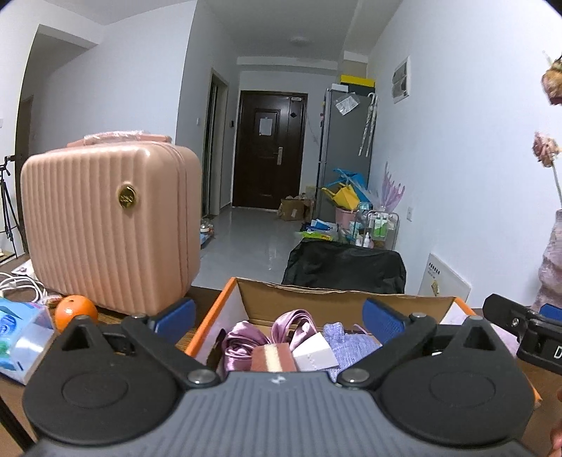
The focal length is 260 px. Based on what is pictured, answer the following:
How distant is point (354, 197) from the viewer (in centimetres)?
238.3

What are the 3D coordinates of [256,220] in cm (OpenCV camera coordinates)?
(-34.3, -22.6, 395.2)

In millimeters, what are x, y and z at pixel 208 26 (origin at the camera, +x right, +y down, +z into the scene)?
(-849, -2493, 2328)

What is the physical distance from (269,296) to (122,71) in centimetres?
309.5

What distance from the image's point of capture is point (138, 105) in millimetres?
2210

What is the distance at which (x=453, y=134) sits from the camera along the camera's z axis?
41.26 inches

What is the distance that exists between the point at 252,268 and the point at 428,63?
2.156 metres

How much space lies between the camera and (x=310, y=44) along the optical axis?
3065mm

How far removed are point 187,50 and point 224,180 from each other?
2366 mm

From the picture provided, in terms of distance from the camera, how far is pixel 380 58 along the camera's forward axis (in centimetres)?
223.5

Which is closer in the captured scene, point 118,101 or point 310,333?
point 310,333

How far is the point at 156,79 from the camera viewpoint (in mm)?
2126

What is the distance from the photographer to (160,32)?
1.963 m

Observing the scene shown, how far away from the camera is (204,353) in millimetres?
215

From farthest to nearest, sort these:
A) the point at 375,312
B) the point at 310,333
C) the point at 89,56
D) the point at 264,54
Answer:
the point at 264,54
the point at 89,56
the point at 310,333
the point at 375,312

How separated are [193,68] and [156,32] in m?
0.661

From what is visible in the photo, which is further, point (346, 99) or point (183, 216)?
point (346, 99)
